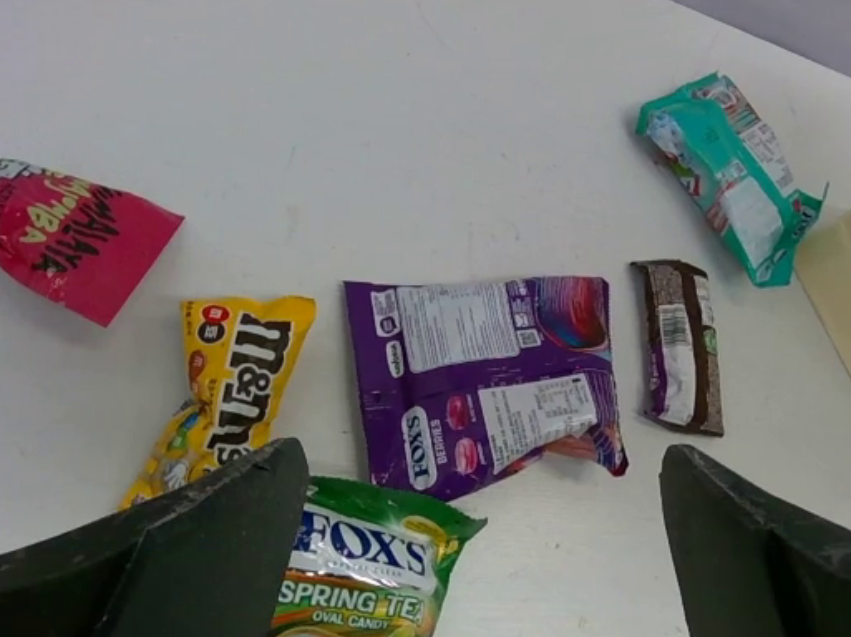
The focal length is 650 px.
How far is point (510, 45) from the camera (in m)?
0.466
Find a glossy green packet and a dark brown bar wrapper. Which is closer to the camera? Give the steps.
Glossy green packet: pixel (724, 155), depth ~ 47.0 cm
Dark brown bar wrapper: pixel (684, 344), depth ~ 42.4 cm
Comparison: 42.4 < 47.0
Closer to the camera: dark brown bar wrapper
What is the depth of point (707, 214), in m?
0.481
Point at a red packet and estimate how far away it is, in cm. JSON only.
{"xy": [78, 241], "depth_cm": 29.7}
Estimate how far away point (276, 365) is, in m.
0.317
